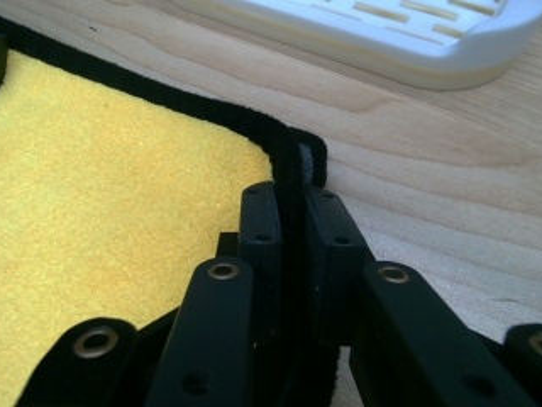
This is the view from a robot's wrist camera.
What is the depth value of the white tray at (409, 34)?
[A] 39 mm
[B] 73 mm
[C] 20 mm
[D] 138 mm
D
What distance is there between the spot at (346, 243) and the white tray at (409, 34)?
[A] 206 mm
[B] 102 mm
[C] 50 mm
B
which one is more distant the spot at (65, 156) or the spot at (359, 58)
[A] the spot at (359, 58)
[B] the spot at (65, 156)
A
